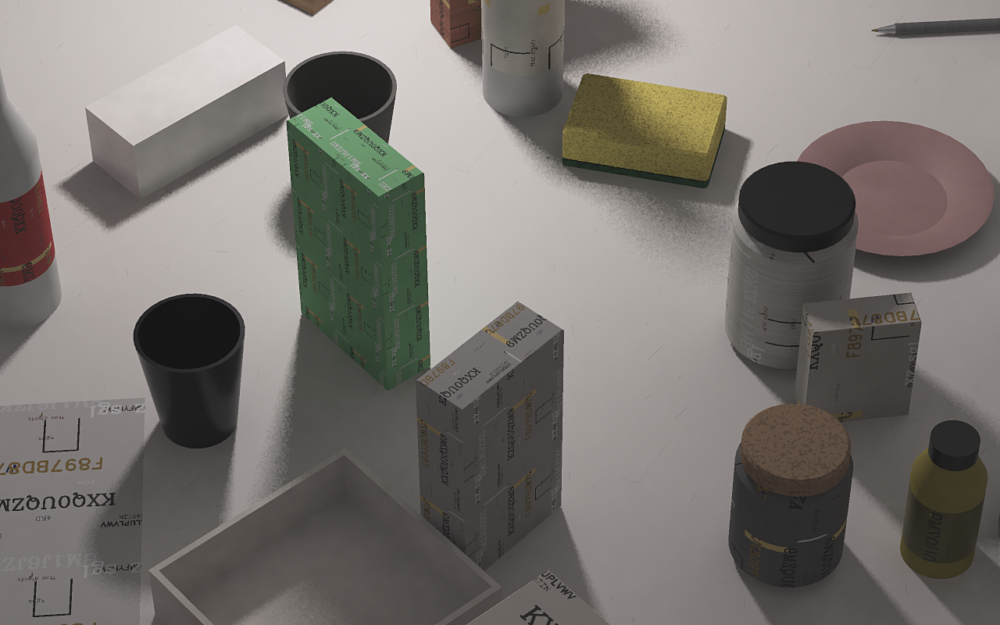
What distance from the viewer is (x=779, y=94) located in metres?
2.04

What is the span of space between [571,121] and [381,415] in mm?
290

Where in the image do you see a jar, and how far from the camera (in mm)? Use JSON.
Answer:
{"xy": [791, 495], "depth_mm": 1642}

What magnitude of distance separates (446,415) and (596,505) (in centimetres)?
18.4

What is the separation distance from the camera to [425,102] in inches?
80.18

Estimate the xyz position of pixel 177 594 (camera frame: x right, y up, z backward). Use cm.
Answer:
(-19.3, -17.0, -165.0)

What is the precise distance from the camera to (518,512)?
5.616 ft

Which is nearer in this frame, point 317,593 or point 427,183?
point 317,593

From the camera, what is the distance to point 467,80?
2.06 metres

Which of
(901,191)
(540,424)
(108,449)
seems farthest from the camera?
(901,191)

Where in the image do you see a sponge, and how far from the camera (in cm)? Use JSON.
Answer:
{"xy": [644, 130], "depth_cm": 196.3}

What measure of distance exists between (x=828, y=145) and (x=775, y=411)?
36.2 centimetres

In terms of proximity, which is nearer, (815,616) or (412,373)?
(815,616)

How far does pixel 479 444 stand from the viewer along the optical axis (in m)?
1.63

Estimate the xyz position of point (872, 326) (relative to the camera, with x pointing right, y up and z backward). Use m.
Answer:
(0.236, -0.009, -1.745)

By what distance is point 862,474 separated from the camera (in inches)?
69.76

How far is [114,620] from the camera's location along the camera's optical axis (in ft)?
5.54

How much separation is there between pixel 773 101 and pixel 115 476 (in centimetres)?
58.3

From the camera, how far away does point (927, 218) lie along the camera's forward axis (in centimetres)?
193.8
